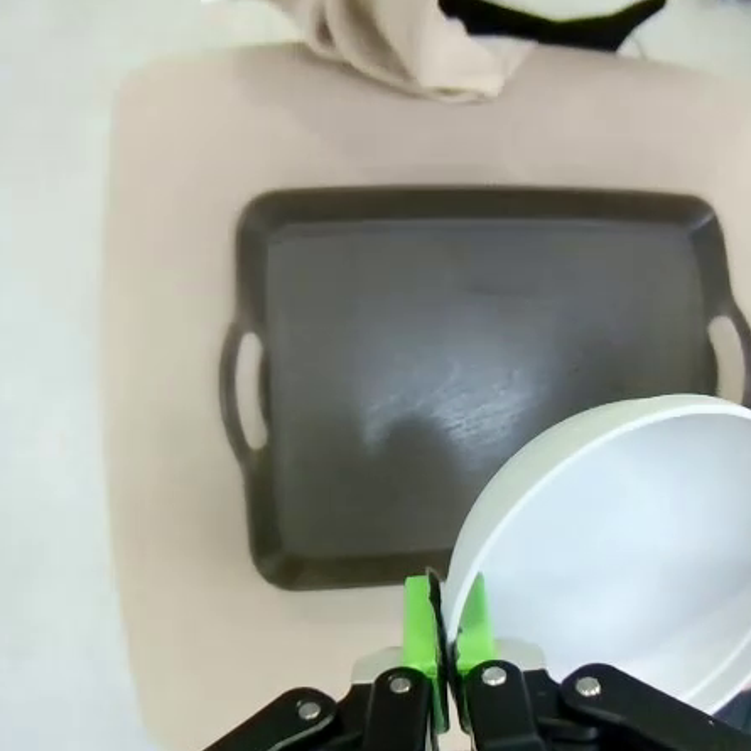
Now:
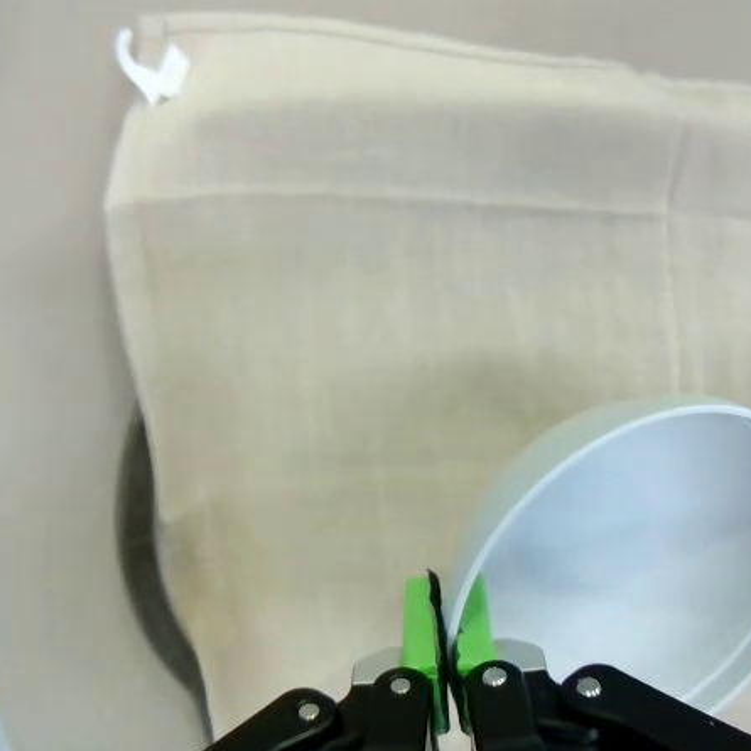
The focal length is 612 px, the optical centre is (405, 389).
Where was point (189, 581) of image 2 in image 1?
[214, 411]
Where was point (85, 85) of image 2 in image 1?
[178, 181]
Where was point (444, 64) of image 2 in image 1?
[342, 173]
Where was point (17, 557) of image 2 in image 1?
[127, 399]
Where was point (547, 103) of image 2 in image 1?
[390, 187]
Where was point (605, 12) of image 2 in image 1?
[429, 137]
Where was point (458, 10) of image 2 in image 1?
[350, 146]
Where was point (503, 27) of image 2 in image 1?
[373, 152]
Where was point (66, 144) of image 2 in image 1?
[170, 207]
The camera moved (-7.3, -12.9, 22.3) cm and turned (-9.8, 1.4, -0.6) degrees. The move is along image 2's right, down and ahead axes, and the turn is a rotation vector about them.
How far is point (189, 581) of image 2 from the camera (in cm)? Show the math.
In image 1: (214, 411)
Lens distortion: too large to triangulate
Depth by eye ≈ 20.5 cm
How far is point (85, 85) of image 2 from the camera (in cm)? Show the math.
In image 1: (178, 181)
Lens distortion: too large to triangulate
Depth by eye ≈ 17.5 cm
